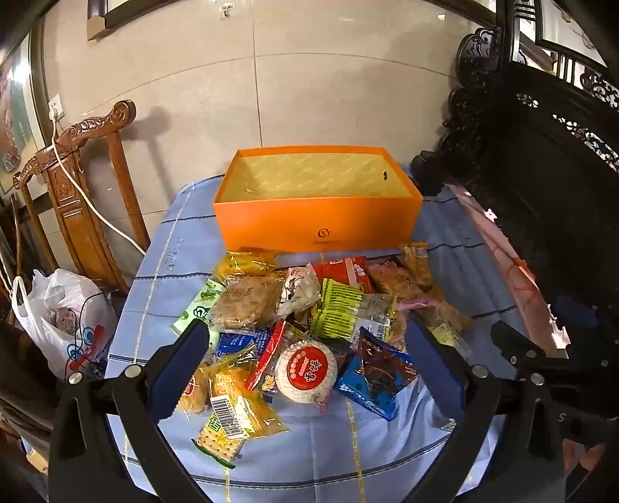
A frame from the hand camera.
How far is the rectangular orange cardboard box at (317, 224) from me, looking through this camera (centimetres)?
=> 37 centimetres
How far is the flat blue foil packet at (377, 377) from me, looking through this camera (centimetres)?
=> 21 centimetres
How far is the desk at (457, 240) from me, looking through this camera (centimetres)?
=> 44 centimetres
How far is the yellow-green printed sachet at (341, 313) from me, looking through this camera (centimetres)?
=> 28 centimetres
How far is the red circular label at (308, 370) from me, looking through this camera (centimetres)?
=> 23 centimetres
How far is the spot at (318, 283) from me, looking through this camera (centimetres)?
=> 31 centimetres
